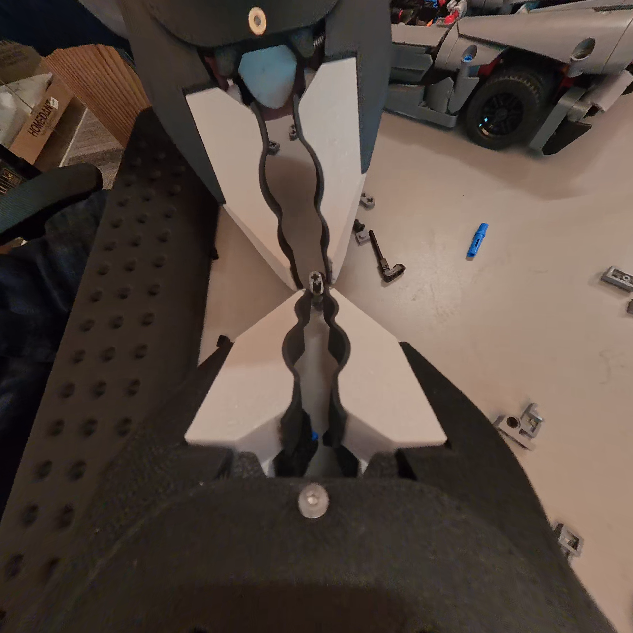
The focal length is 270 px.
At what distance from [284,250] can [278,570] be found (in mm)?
129

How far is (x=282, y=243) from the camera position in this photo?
14.6 cm

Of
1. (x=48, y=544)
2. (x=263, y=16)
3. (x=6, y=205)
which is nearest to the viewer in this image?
(x=263, y=16)

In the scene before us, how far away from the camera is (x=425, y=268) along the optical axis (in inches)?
6.76

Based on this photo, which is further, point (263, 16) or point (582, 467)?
point (582, 467)

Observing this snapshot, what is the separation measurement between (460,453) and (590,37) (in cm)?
21.2

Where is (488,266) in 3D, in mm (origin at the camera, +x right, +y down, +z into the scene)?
(106, -31, 164)

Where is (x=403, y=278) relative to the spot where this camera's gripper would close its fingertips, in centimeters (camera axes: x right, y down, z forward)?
(5.6, -1.0, 2.0)

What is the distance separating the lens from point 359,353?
0.294 feet

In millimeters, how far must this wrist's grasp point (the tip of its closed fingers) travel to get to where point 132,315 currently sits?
126

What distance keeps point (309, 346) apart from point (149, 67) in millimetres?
142

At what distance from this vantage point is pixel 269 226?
0.134 m

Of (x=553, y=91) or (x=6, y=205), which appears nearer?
(x=553, y=91)

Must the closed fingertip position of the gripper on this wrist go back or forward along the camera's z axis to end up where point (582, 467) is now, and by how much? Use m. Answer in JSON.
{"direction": "back", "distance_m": 0.030}

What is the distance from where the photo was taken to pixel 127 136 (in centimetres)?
56.2

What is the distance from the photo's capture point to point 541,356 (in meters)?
0.141

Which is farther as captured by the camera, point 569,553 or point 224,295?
point 224,295

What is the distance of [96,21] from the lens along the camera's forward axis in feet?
0.596

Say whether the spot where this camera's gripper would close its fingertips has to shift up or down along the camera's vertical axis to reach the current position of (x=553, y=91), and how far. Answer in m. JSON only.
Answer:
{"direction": "up", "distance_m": 0.123}

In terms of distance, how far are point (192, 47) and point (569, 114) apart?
0.660 feet

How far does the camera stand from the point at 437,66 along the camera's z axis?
6.99 inches

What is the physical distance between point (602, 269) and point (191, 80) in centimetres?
22.4

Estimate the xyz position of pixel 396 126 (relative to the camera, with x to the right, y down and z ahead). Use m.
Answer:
(0.067, -0.158, 0.220)

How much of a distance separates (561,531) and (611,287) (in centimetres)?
12.7

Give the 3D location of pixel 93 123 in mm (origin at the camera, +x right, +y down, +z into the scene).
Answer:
(-1439, -1249, 1716)

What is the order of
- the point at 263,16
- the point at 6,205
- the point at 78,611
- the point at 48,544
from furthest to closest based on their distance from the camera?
the point at 6,205 > the point at 48,544 > the point at 263,16 > the point at 78,611

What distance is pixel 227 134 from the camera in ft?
0.362
